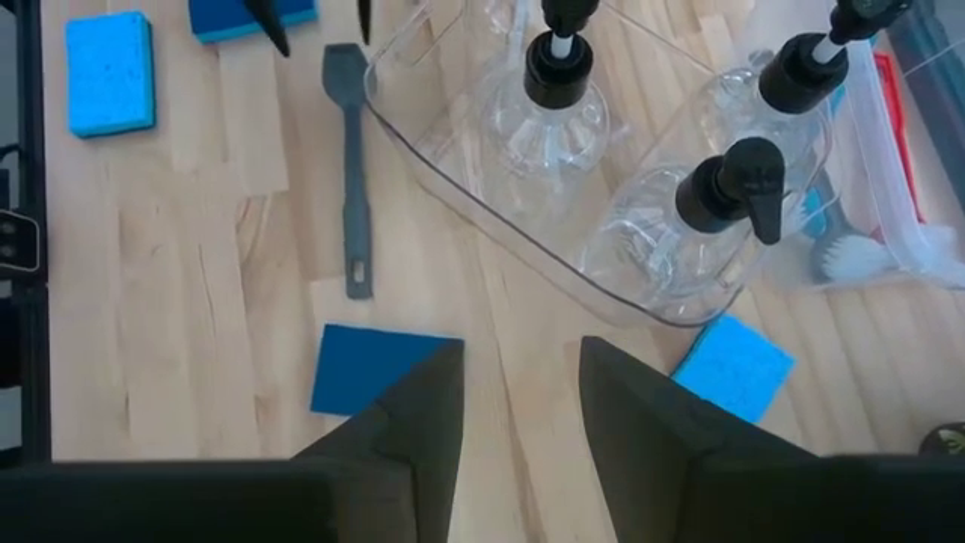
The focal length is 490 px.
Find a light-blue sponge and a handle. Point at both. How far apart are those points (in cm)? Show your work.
Light-blue sponge: at (109, 38), depth ≈ 40.7 cm
Handle: at (356, 220), depth ≈ 38.5 cm
Difference across the image ≈ 26.5 cm
Depth difference = 40.7 - 38.5 = 2.2 cm
Straight-line distance = √(difference across the image² + depth difference²) = √(26.5² + 2.2²) = 26.6 cm
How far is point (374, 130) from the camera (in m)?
0.404
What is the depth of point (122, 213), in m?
0.390
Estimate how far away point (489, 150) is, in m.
0.289
